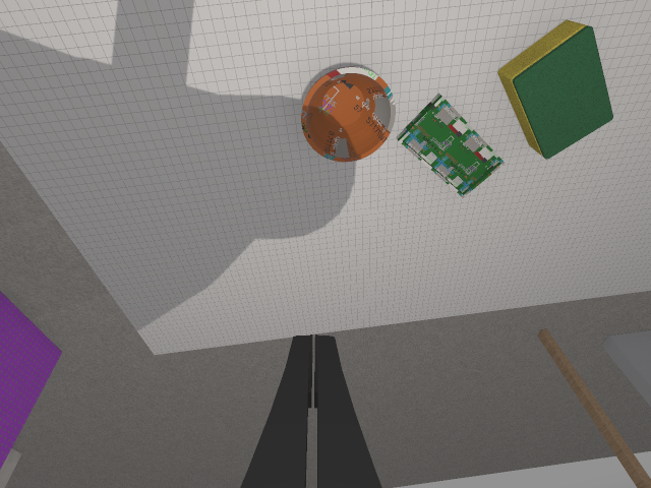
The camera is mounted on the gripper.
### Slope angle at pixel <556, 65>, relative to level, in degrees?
0°

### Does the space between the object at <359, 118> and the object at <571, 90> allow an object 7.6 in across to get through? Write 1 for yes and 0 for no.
0

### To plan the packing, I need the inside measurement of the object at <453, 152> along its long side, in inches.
4.7 in

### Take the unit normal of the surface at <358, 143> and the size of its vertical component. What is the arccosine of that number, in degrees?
65°

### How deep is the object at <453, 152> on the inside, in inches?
0.3 in

